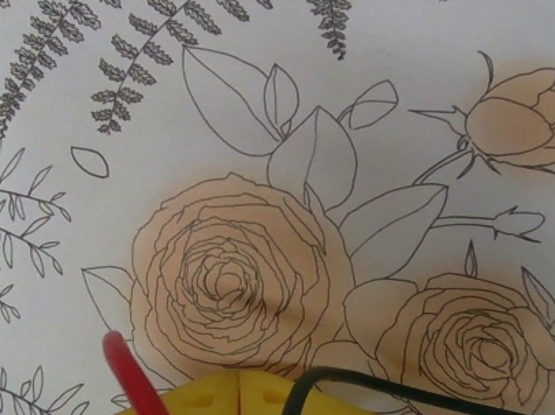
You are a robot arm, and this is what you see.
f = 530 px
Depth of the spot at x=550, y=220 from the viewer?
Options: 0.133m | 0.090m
0.090m

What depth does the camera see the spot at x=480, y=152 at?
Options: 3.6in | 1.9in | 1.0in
3.6in

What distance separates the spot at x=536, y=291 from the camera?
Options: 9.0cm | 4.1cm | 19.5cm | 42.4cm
9.0cm

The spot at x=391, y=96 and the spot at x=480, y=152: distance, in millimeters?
17mm

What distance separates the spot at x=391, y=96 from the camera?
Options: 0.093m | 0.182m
0.093m

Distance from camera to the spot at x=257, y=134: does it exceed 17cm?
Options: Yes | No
No

